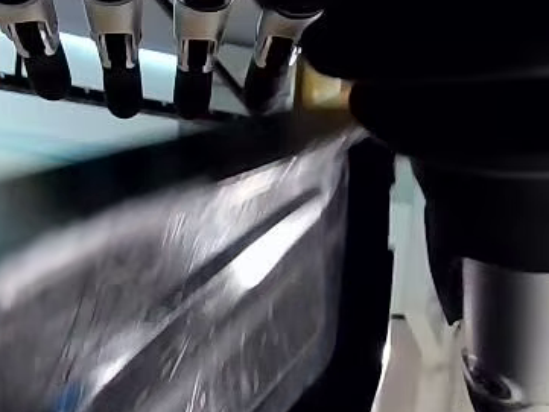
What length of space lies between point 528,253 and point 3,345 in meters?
0.13

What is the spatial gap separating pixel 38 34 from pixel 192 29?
0.05 meters

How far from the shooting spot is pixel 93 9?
0.461 ft

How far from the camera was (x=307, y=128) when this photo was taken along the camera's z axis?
4.76 inches

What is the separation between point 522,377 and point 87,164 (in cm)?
9.8

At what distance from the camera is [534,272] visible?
0.256ft

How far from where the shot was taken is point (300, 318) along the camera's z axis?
0.15 m

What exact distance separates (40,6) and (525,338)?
0.14 meters

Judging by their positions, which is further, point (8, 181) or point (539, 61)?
point (8, 181)

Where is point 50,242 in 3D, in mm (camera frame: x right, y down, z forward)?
(-60, 10, 117)

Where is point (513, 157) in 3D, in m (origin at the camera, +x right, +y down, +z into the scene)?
(0.028, -0.006, 0.059)

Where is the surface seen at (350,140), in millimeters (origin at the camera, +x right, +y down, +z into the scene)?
(21, -19, 135)

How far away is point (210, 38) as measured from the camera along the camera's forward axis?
155 mm

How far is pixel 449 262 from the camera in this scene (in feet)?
0.29

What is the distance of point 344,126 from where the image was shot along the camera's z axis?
0.13 meters

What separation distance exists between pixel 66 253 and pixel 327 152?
0.07m

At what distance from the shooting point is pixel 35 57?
13.7 cm

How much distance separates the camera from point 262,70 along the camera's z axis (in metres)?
0.17

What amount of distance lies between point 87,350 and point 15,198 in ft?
0.15
